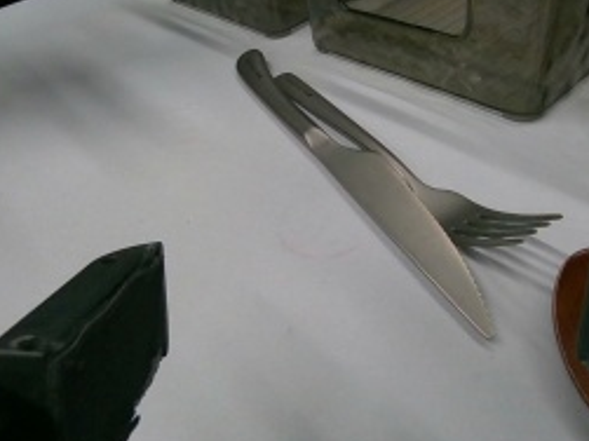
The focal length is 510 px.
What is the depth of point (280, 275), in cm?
18.7
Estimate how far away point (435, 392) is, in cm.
14.6
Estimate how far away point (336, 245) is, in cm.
19.3
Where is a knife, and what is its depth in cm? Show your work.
Location: (360, 170)
Edges: (358, 204), (394, 170)
Size in the image = √((394 - 358)² + (204 - 170)²) = 50 px
Physical size ≈ 2.0 cm
Depth = focal length × physical size / size in the image = 510 × 2.0 / 50 = 20.4 cm
